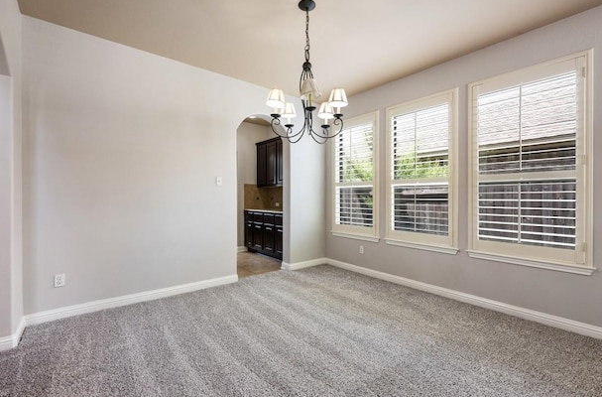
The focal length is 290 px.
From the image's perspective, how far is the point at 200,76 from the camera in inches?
143

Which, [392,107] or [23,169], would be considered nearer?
[23,169]

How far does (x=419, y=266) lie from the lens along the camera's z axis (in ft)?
12.1

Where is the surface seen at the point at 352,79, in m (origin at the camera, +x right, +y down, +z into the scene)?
(0.71, -1.62, 3.95)

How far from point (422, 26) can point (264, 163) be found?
13.5 ft

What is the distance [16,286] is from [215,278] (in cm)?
189

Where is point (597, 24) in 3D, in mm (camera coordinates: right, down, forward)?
(2509, -1474, 2431)

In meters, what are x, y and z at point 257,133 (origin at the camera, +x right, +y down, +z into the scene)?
(-1.00, -1.49, 6.60)

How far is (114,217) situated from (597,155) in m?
4.55

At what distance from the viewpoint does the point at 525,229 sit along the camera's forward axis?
282cm

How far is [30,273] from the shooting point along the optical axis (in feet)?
8.66

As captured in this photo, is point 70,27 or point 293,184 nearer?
point 70,27

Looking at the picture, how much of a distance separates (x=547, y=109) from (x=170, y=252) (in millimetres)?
4174

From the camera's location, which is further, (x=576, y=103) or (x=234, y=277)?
(x=234, y=277)

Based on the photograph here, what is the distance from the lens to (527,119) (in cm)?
278

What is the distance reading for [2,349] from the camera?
2.21 metres

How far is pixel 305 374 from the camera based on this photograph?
1936mm

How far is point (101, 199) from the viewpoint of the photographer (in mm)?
2977

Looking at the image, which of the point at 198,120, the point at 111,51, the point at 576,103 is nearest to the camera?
the point at 576,103

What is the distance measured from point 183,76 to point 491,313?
14.1 ft

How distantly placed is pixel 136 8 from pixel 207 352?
2.90 meters

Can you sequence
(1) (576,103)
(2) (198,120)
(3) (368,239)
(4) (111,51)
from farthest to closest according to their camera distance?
(3) (368,239) > (2) (198,120) > (4) (111,51) > (1) (576,103)

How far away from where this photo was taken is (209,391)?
1768 mm
